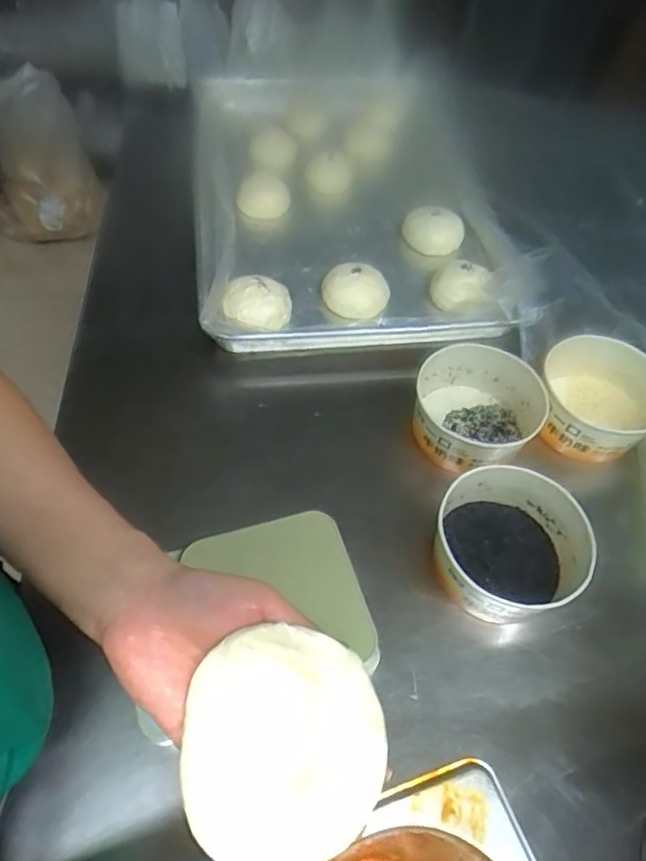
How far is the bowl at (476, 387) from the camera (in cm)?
60.1
